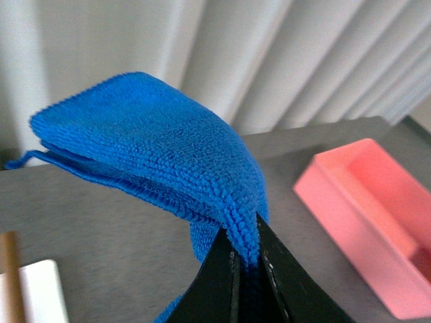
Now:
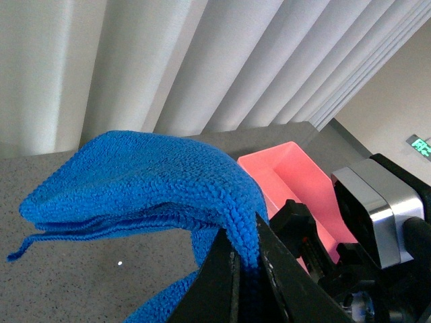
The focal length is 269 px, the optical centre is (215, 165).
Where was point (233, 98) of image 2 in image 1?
[305, 94]
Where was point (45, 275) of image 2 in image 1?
[145, 258]
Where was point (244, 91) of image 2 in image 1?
[317, 87]
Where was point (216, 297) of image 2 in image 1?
on the gripper
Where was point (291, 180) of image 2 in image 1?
[367, 179]
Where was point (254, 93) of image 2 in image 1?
[328, 88]
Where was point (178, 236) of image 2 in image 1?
hidden
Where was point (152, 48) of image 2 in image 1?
[236, 49]
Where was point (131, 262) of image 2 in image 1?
hidden
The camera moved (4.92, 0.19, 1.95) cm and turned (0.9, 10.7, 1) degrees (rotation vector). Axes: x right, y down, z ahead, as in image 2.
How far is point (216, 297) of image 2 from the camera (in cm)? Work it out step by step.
Same point in image 1: it moves with the camera, so can't triangulate
Estimated depth ≈ 6.2 cm
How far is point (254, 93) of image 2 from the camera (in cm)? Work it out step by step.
Same point in image 1: (328, 88)
Lens distortion: small
With the camera's turn undone = (328, 88) rotated by (-0.9, -10.7, -1) degrees = (271, 95)
Disparity in x = 271 - 254 = 17 px
Pixels from centre = 271 - 215 = 56 px
Depth = (focal length × move right - pixels from centre × move ahead) / disparity = (269 × 4.92 - 56 × 1.95) / 17 = (1323.48 - 109.2) / 17 = 1214.28 / 17 = 71.4 cm
